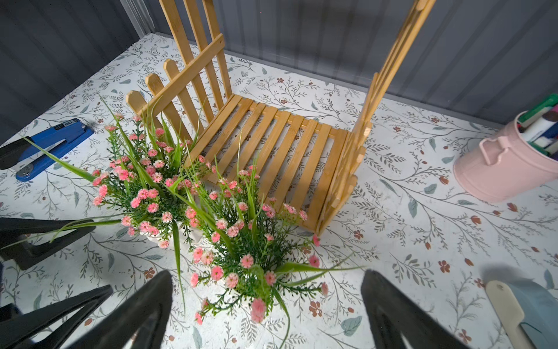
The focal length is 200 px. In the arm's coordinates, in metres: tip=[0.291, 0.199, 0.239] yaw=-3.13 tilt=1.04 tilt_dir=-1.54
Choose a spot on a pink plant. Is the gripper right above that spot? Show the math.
Pink plant: at (231, 280)
Where the gripper would land: (274, 292)
Offset right in the image ~ -0.035 m
Offset up in the image ~ 0.008 m
Image right, in the arm's axes = (cos(yaw), sin(yaw)) = (cos(-3.13), sin(-3.13)) = (-1.000, -0.012)
Image up, in the arm's axes = (-sin(yaw), cos(yaw)) = (0.012, -1.000)
Move = offset right * image right + offset up * image up = -0.035 * (-1.000, -0.012) + 0.008 * (0.012, -1.000) = (0.035, -0.008) m
Target = tip + move = (0.291, 0.199) + (0.035, -0.008) = (0.326, 0.191) m
Length of the move = sqrt(0.035**2 + (-0.008)**2) = 0.036 m
Lined up (within 0.02 m)? 0.036 >= 0.02, so no
